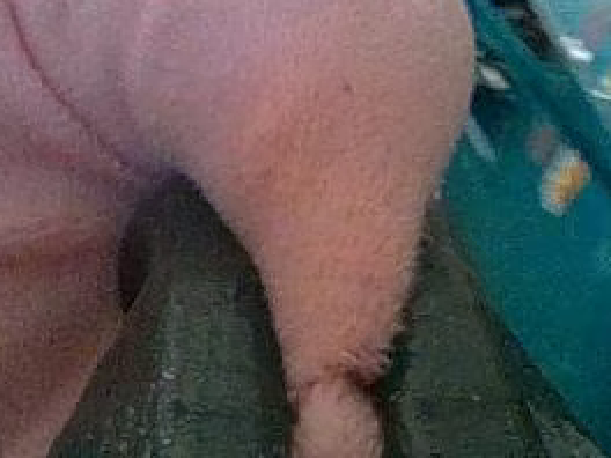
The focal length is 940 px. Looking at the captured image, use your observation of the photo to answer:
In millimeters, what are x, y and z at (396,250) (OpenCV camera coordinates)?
(6, 1, 68)

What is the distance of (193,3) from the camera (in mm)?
76

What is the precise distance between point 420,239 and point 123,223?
0.038 meters

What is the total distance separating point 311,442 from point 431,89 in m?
0.028

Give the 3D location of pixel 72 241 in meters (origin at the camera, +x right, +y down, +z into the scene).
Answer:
(-0.025, 0.001, 0.098)

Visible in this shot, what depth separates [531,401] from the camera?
6.5 cm

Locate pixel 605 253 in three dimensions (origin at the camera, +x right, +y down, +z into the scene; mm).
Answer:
(158, 12, 520)

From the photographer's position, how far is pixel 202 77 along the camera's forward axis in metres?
0.075

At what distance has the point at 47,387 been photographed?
0.095 metres

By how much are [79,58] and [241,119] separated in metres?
0.027

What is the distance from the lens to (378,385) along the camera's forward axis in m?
0.066

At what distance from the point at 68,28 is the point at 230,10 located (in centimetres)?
2.5

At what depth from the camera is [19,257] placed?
9.6 centimetres

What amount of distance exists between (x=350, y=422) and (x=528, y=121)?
0.587m

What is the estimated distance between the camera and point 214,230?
0.073m

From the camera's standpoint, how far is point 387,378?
0.065 meters

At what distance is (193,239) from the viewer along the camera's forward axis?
72mm
